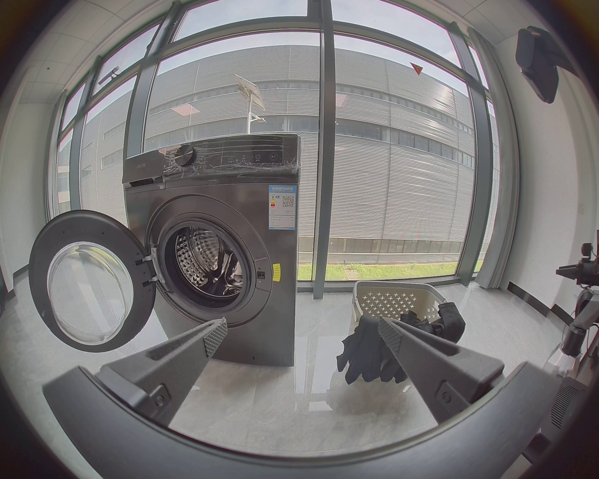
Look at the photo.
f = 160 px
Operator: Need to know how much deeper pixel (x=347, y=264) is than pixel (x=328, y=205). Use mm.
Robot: About 268 millimeters further away.
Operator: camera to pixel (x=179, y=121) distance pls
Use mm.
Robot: Depth: 861 millimeters.
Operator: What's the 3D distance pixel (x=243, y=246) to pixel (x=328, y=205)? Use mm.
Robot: Roughly 612 millimeters in a straight line.
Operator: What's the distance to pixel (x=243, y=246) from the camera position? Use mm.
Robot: Approximately 429 millimeters.
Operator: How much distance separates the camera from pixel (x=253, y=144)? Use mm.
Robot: It's roughly 348 millimeters from the lens.
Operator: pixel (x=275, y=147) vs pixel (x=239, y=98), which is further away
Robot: That's pixel (x=239, y=98).
